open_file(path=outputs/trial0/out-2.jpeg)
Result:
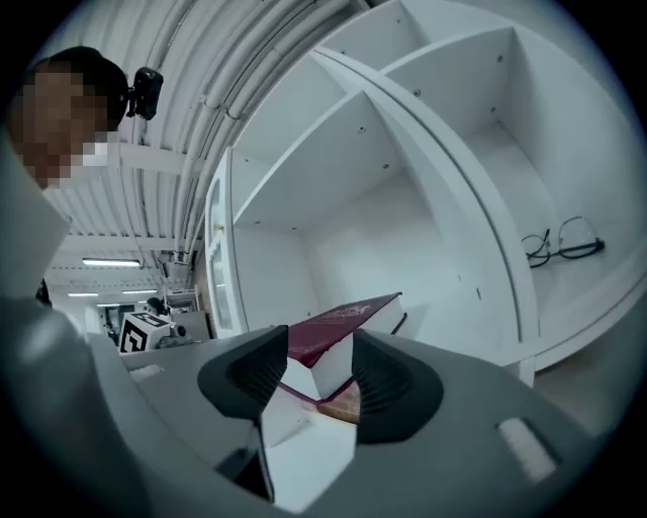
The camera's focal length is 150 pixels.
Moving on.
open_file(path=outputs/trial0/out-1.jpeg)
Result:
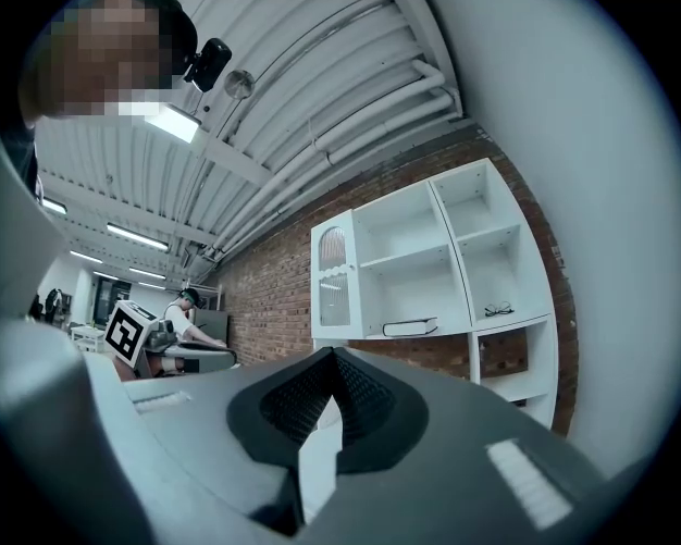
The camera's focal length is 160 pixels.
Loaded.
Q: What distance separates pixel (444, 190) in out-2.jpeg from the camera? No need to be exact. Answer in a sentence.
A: Pixel (444, 190) in out-2.jpeg appears at a camera distance of 112 mm.
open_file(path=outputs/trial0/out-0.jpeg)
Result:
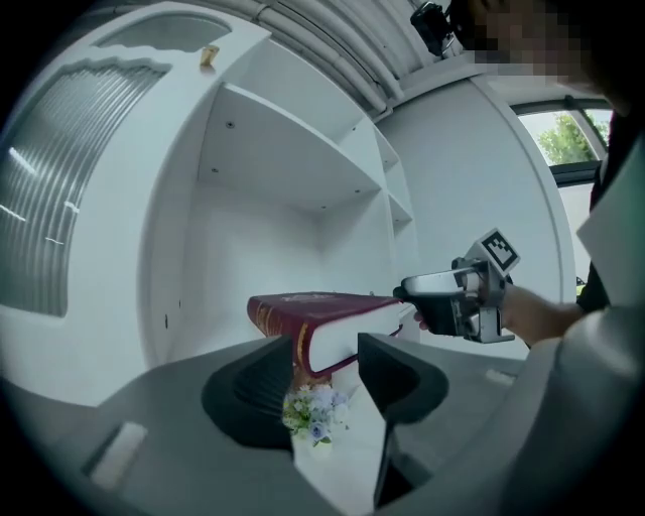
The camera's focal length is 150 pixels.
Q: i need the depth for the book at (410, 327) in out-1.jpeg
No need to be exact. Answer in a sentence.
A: The book at (410, 327) in out-1.jpeg sits 514 mm from the camera.
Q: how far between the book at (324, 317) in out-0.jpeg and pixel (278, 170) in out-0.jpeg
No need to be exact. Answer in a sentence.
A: Pixel (278, 170) in out-0.jpeg lies at a distance from the book at (324, 317) in out-0.jpeg of about 302 mm.
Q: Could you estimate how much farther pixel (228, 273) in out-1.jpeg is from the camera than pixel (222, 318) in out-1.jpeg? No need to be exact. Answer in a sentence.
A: Pixel (228, 273) in out-1.jpeg is more remote from the camera than pixel (222, 318) in out-1.jpeg by 555 mm.
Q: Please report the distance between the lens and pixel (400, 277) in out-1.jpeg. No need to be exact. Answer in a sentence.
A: Measured from the camera, pixel (400, 277) in out-1.jpeg is 857 mm away.
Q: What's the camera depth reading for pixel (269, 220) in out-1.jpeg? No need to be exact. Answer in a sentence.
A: Pixel (269, 220) in out-1.jpeg is at a depth of 1760 mm.
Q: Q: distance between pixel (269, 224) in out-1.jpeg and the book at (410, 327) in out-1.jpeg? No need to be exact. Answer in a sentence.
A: A straight line from pixel (269, 224) in out-1.jpeg to the book at (410, 327) in out-1.jpeg would be 2037 mm long.
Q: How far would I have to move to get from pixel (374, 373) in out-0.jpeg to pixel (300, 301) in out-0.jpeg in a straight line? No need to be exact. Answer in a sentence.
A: The distance separating pixel (374, 373) in out-0.jpeg and pixel (300, 301) in out-0.jpeg is roughly 145 mm.
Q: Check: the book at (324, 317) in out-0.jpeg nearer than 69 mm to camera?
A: no
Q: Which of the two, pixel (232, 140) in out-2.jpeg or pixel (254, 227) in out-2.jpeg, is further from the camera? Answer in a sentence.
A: Between pixel (232, 140) in out-2.jpeg and pixel (254, 227) in out-2.jpeg, the more distant from the lens is pixel (232, 140) in out-2.jpeg.
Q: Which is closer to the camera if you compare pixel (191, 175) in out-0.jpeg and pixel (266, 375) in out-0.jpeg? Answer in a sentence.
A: Of pixel (266, 375) in out-0.jpeg and pixel (191, 175) in out-0.jpeg, the one nearer the lens is pixel (266, 375) in out-0.jpeg.
